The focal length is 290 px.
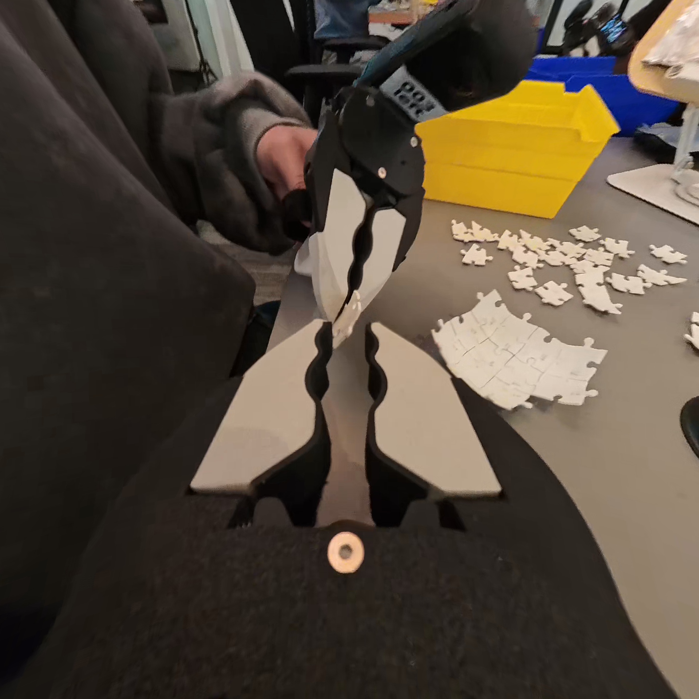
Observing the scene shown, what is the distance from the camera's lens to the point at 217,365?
0.714ft

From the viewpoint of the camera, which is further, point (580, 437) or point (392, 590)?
point (580, 437)

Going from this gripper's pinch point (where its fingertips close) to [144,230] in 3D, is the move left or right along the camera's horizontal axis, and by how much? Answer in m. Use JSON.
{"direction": "left", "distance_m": 0.122}

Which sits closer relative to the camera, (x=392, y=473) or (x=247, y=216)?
(x=392, y=473)

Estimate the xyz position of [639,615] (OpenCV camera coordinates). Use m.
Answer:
(0.147, 0.135, 0.148)

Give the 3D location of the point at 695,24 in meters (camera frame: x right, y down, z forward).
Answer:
(0.391, -0.368, 0.332)

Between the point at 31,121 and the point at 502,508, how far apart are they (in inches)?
9.10

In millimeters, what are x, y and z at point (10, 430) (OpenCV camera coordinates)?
(-130, 31, 112)

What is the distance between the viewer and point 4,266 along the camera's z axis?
0.120m

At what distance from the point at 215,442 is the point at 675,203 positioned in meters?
0.643

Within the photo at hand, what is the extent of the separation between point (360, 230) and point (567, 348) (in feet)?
0.591

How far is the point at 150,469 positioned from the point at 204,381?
0.487 ft

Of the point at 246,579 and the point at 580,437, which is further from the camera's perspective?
the point at 580,437

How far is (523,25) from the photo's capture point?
0.128 meters

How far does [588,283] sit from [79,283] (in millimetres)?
412

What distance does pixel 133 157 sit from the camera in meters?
0.206

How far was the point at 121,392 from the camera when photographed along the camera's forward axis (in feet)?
0.498

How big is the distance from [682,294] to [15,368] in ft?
1.683

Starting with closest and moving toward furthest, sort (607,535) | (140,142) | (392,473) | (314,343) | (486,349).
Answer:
(392,473) → (314,343) → (607,535) → (486,349) → (140,142)

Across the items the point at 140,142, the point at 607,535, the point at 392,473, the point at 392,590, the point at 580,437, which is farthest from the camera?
the point at 140,142

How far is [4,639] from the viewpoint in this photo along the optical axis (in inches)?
4.50

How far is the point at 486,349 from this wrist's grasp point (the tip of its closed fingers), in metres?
0.158

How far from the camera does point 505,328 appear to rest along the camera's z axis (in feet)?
0.820

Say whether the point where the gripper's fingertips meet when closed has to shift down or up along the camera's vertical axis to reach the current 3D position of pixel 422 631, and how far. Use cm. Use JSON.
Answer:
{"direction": "down", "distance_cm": 5.0}

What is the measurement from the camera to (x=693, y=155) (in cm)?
53.2

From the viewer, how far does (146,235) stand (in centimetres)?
17.6

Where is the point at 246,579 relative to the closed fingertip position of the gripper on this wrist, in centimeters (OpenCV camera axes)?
(-1.5, 4.6, -9.7)
